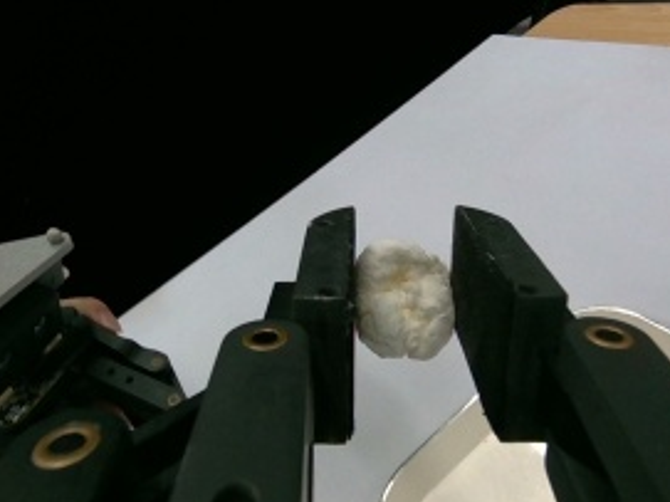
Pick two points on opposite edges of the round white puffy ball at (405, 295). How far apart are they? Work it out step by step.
Real size ~ 2.0 cm
Edge pixels: (405, 243), (405, 357)
Size in the image = 357 - 243 = 114 px
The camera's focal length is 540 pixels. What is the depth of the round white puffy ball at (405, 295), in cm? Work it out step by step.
Distance from the camera = focal length * real size / size in the image = 540 * 2.0 / 114 = 9.5 cm
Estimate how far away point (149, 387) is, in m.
0.225
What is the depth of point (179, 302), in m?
0.462
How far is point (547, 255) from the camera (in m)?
0.307
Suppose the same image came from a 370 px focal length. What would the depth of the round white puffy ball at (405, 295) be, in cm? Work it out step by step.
Distance from the camera = focal length * real size / size in the image = 370 * 2.0 / 114 = 6.5 cm
